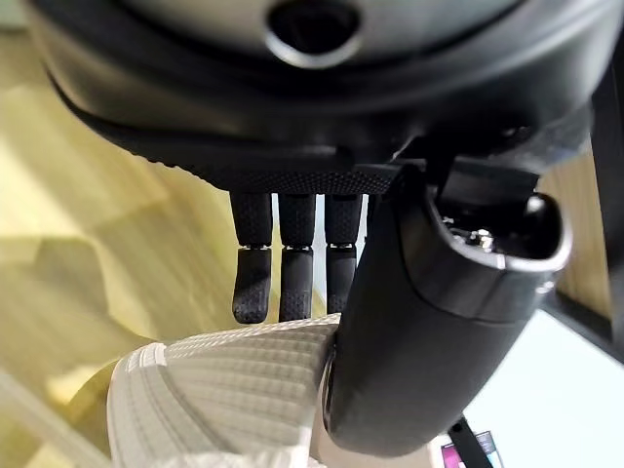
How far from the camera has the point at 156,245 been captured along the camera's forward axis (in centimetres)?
19.2

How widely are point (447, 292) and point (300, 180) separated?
0.196ft

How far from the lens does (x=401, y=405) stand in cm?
6.9

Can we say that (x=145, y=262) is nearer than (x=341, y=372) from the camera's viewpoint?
No

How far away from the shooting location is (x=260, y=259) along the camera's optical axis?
16.1 centimetres

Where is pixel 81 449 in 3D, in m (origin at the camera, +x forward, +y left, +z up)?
(0.105, 0.089, -0.074)

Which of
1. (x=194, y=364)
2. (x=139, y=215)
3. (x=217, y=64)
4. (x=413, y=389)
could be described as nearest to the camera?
(x=217, y=64)

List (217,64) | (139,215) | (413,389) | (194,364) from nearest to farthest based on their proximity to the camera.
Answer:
(217,64) < (413,389) < (194,364) < (139,215)

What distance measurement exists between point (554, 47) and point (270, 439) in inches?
3.62

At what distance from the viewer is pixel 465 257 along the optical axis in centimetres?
4.8

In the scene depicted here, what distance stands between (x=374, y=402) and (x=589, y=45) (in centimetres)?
7.7

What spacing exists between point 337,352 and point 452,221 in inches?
1.66

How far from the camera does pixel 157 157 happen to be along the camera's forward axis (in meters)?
0.06

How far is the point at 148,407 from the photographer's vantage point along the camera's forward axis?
0.09m

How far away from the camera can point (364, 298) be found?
0.204 feet

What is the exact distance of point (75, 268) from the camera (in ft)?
0.44

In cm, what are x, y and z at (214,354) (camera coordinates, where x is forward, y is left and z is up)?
(9.2, 3.5, -3.4)

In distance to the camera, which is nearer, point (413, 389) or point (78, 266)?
point (413, 389)

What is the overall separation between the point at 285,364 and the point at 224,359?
0.85 inches

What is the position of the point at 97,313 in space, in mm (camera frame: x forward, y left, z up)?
(135, 105, -31)

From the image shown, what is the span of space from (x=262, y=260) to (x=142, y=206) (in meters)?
0.10

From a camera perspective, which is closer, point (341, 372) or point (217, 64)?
point (217, 64)

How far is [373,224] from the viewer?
62 mm
